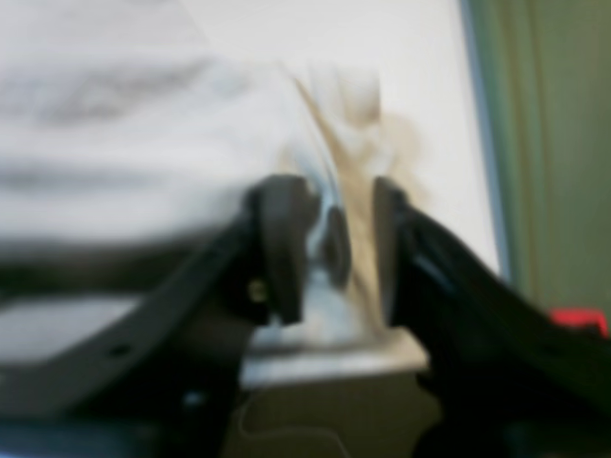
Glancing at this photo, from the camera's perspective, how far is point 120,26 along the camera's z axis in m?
0.160

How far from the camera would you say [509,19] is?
18.1cm

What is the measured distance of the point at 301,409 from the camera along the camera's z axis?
15.0cm

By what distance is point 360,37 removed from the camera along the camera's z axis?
0.180 metres

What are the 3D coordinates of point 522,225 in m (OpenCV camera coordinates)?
(0.106, -0.002, 0.164)

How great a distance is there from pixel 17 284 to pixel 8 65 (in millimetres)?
86

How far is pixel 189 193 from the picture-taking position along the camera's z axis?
147 millimetres

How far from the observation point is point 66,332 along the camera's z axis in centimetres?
14.2

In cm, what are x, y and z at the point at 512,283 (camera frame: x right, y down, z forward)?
(9.8, 2.6, 15.9)

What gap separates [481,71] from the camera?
0.178 meters

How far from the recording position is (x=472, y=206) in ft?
0.548

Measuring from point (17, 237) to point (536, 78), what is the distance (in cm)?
24.7

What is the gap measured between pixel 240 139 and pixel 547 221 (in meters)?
0.150

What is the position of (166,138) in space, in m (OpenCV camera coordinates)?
(-0.056, -0.037, 0.150)

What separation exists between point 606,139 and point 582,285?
0.261 ft

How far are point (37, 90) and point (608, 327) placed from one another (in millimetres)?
272

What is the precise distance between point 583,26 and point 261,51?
178mm

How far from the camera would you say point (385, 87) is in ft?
0.576
